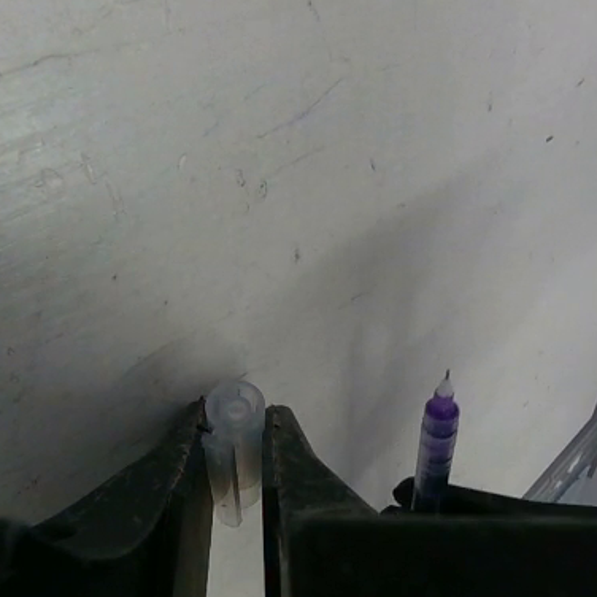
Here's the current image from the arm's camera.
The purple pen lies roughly 5.7 cm from the fingertips.
